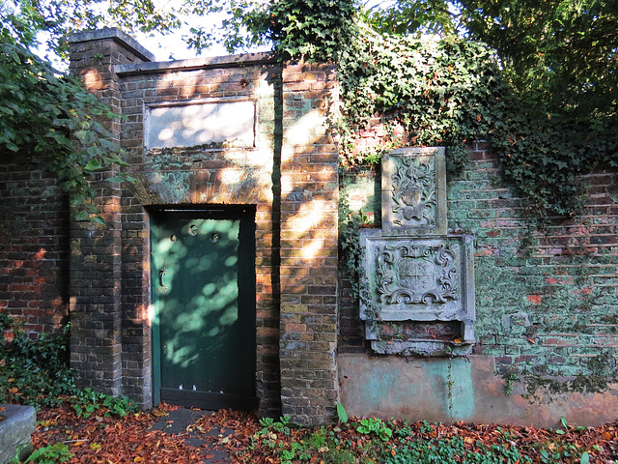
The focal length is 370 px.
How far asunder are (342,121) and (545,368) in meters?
3.10

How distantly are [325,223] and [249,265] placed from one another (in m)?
1.04

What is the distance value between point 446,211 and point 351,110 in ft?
4.58

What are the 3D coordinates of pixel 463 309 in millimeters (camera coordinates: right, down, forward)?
(1485, 749, 3535)

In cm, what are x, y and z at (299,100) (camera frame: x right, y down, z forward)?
(-9, -130, 362)

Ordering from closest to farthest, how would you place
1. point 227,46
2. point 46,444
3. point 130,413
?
1. point 46,444
2. point 130,413
3. point 227,46

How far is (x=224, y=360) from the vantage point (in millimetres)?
4070

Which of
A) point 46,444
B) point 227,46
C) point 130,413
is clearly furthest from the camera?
point 227,46

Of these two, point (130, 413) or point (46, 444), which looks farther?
point (130, 413)

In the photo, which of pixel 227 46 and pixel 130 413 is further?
pixel 227 46

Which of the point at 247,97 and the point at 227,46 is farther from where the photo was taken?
the point at 227,46

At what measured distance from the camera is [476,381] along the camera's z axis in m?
3.56

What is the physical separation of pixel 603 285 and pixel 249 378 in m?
3.62

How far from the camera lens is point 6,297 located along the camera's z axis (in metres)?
4.45

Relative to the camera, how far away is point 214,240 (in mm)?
4078

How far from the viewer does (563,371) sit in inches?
136

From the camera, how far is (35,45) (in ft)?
11.9

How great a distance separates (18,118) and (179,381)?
9.96ft

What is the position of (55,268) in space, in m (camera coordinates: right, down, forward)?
(-2.99, 0.43, 4.32)

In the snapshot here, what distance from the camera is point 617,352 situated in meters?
3.41

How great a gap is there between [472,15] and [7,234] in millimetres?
5994

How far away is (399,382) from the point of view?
3.65 m

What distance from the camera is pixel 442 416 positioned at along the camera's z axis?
359cm
